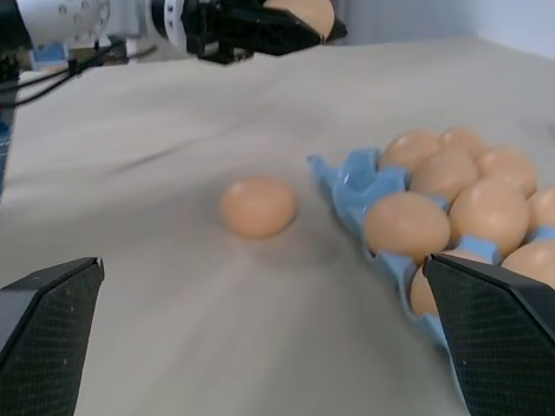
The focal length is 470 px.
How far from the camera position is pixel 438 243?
26.1cm

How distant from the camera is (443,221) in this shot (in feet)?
0.876

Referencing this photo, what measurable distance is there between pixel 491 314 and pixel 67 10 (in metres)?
0.347

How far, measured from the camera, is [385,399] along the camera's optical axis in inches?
8.42

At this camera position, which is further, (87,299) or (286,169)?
(286,169)

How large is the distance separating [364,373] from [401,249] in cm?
7.2

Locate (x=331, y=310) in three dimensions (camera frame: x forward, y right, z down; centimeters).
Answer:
(26.6, 3.0, 5.7)

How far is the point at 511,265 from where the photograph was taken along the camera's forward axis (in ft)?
0.830

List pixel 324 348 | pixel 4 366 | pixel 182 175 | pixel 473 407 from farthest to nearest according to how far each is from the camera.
1. pixel 182 175
2. pixel 324 348
3. pixel 473 407
4. pixel 4 366

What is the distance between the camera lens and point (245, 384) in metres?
0.216

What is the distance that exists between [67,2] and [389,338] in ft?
1.005

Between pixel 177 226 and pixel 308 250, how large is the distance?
0.306 feet

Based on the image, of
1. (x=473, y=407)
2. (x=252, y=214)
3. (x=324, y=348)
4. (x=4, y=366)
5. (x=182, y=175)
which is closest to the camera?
(x=4, y=366)

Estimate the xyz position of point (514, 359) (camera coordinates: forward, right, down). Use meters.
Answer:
(0.074, 0.036, 0.023)

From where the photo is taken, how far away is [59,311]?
75mm

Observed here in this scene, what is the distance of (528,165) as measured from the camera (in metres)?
0.330

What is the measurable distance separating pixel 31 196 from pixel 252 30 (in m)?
0.212

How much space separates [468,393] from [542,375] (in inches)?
0.88

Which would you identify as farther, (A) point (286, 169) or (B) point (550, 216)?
(A) point (286, 169)

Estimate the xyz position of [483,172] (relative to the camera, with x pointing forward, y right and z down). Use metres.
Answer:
(0.333, 0.139, -0.024)

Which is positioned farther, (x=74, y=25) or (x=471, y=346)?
(x=74, y=25)

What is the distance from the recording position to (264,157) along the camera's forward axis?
43.9cm

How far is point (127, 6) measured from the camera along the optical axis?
36.1 centimetres
